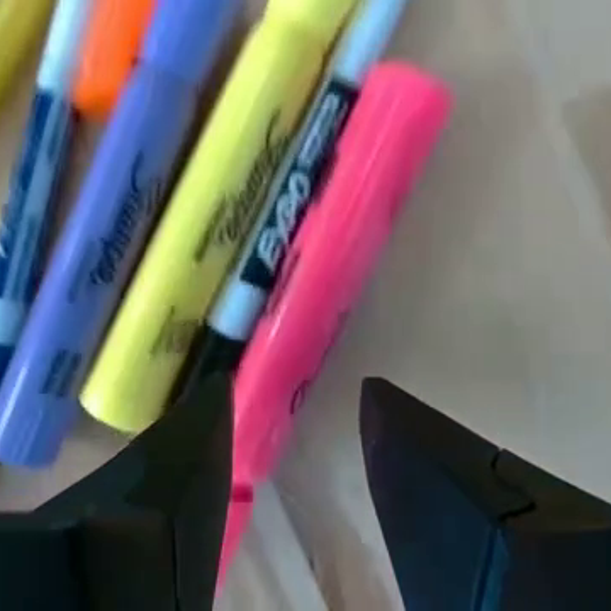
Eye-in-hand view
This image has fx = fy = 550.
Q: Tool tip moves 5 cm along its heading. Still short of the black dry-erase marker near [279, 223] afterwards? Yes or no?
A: No
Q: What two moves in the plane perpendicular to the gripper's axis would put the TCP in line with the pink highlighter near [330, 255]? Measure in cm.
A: 0.5 cm to the right, then 2.7 cm up
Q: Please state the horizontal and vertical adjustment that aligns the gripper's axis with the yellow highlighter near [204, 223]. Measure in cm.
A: 2.1 cm to the left, then 3.3 cm up
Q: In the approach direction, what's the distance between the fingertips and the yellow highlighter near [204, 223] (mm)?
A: ~18 mm
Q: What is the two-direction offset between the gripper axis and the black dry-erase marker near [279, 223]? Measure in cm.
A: 0.5 cm to the left, then 3.3 cm up
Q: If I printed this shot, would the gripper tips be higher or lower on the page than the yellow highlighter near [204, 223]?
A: Lower
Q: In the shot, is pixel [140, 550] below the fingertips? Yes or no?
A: Yes
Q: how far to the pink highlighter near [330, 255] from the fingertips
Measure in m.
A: ~0.031 m
